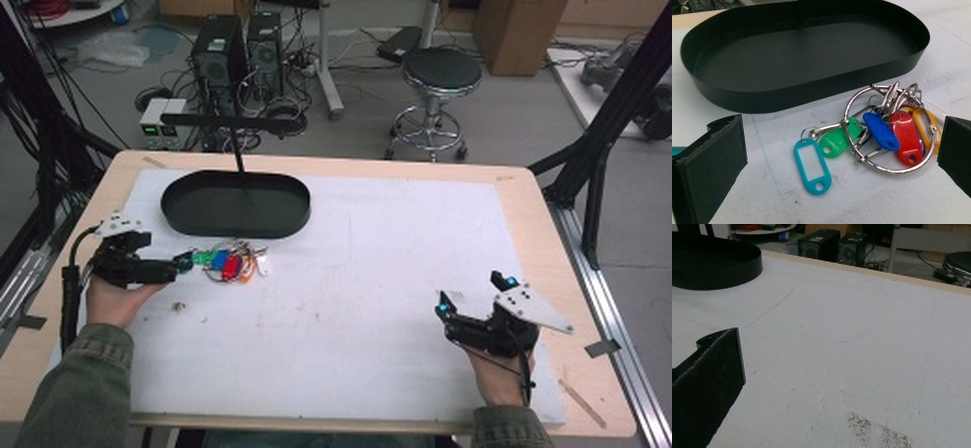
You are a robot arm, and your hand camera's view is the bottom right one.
Tell me the distance from the viewpoint to the tray at [684, 259]. No need to be exact. Reply in plain English.

The picture puts the tray at [684, 259] at a depth of 0.48m.

What's the range from the camera to point [766, 240]? No need to be exact. Reply in plain English.

Measured from the camera, point [766, 240] is 2.85m away.

Where along the depth axis is point [770, 332], counting from the camera? No need to be exact. Reply in plain English.

The camera depth at point [770, 332] is 0.29m.

Could you work out the distance between the tray at [684, 259] and point [916, 370]? No need to be exact. Reply in plain English.

Straight-line distance, the tray at [684, 259] to point [916, 370]: 0.47m.

In this picture, how far from the camera is point [759, 233]? No need to be exact. Reply in plain English.

Point [759, 233] appears at a camera distance of 2.66m.

am i right that point [916, 370] is further from camera than point [788, 432]

Yes

